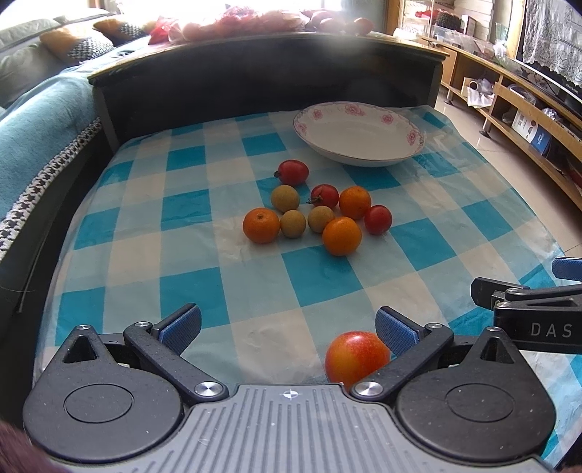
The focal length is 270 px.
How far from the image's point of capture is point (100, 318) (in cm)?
18.8

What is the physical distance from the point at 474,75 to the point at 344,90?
1.412m

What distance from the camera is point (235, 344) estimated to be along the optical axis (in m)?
0.188

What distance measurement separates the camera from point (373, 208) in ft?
0.832

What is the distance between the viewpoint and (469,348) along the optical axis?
0.077 meters

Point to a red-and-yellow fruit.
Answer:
(356, 358)

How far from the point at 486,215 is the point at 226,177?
32.8 centimetres

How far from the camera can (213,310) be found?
0.206 m

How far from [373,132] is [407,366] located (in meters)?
0.384

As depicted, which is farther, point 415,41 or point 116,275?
point 415,41

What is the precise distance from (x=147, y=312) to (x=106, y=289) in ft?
0.179

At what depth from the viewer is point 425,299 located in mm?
211

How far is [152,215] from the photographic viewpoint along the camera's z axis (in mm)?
272

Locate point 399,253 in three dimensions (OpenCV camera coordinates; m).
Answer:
(0.104, 0.007, 0.245)

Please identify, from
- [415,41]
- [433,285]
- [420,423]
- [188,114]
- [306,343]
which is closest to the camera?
[420,423]

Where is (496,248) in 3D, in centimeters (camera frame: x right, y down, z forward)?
(23.0, 0.3, 23.9)

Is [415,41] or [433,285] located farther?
[415,41]

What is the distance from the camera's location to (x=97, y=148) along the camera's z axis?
415 mm
